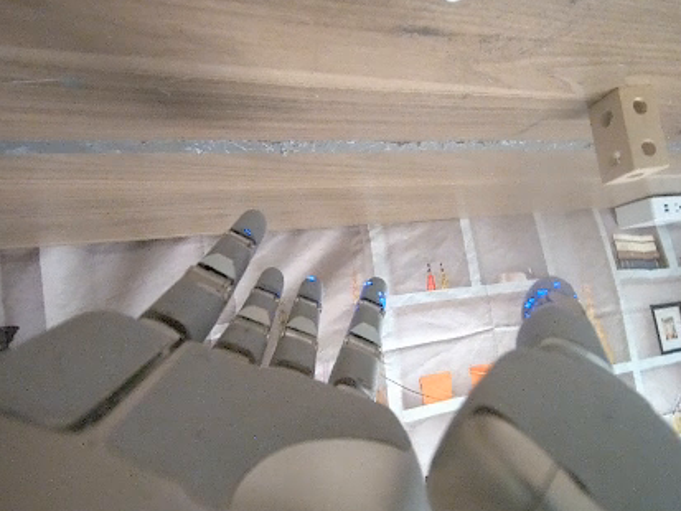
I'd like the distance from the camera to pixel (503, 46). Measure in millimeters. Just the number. 208
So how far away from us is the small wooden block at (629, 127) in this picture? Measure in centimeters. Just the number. 26.9
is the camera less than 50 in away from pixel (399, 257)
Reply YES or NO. YES
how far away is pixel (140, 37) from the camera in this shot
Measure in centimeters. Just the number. 16.4
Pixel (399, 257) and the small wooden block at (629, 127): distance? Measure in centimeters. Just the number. 33.7
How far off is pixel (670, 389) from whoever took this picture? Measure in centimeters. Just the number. 69.4
